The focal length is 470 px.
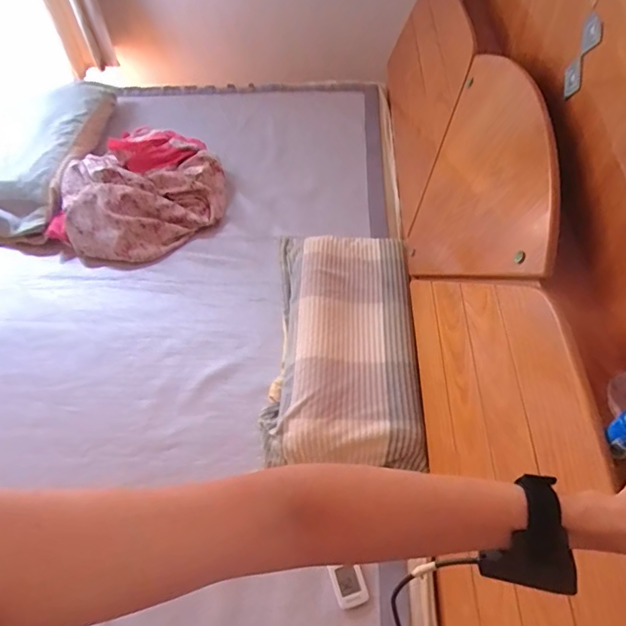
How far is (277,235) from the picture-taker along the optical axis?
1.336m

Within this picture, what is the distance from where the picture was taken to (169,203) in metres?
1.348

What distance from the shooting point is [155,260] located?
130.8cm

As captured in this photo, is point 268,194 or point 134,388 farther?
point 268,194

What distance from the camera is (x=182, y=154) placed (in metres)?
1.463

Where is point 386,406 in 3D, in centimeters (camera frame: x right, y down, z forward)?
(14.3, 18.4, 93.2)

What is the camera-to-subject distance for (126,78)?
2.155 m

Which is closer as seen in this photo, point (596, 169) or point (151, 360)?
point (596, 169)

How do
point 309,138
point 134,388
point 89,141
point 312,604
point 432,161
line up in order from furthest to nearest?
point 309,138, point 89,141, point 432,161, point 134,388, point 312,604

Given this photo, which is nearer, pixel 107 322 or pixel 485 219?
pixel 485 219

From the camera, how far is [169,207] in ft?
4.401

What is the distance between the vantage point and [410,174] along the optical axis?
4.275 ft

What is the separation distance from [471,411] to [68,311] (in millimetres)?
953

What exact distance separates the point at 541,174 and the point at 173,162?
108.8cm

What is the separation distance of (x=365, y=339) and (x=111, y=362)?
1.912 feet

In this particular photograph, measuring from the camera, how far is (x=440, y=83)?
1262mm

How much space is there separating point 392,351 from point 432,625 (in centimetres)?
48.7

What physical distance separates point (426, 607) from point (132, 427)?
2.126 ft

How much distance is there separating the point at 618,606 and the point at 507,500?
0.280m

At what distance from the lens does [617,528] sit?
31.9 cm

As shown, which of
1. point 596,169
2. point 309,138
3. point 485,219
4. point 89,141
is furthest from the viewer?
point 309,138

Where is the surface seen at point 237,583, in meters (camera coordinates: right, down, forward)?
(-0.128, 0.463, 0.811)

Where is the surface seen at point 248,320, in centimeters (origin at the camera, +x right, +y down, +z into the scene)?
(-16.0, 1.9, 116.5)
